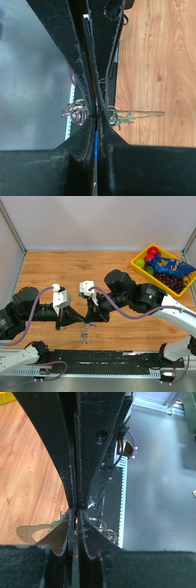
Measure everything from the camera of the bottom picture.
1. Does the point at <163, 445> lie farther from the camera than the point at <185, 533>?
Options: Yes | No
Yes
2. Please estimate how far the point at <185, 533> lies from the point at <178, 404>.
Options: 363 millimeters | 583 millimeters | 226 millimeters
583 millimeters
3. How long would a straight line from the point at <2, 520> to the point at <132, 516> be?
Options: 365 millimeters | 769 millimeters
365 millimeters
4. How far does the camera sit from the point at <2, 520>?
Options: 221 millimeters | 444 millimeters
444 millimeters
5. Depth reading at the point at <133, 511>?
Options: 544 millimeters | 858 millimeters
544 millimeters
